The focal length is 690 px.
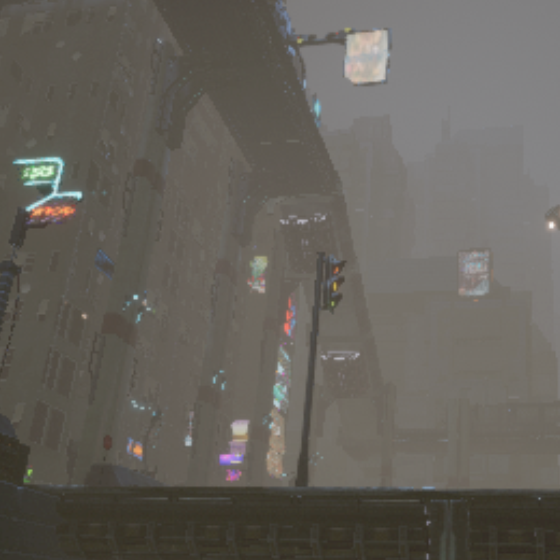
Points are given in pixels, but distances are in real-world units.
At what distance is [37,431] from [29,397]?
1853mm

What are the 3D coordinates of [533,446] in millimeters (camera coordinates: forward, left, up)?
(65331, -25715, -16971)

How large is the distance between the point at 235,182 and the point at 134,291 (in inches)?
645

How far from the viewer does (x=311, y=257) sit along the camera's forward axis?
54.5 m

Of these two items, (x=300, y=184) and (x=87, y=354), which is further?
(x=300, y=184)

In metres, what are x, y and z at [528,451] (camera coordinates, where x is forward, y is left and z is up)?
(66.96, -25.90, -17.84)

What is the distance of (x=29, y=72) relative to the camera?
2076 inches

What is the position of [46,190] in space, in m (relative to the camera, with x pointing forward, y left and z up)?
(25.88, 7.64, 2.76)

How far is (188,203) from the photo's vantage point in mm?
59375

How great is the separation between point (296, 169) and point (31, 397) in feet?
76.5

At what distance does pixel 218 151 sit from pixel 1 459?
1868 inches

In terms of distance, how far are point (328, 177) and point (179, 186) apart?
12761 mm

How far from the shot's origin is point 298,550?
2019cm

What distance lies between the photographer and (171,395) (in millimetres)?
54039

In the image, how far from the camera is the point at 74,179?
4403 cm

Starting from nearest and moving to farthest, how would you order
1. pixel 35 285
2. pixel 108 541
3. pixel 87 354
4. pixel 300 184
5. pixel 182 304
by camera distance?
pixel 108 541 → pixel 35 285 → pixel 87 354 → pixel 300 184 → pixel 182 304

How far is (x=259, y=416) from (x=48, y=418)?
17.6m

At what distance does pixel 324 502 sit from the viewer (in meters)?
22.0

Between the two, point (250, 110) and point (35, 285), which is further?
point (250, 110)

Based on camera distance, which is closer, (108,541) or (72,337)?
(108,541)

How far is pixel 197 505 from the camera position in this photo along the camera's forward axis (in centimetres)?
2143

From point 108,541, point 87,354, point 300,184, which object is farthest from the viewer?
point 300,184

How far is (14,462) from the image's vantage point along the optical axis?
73.0 feet
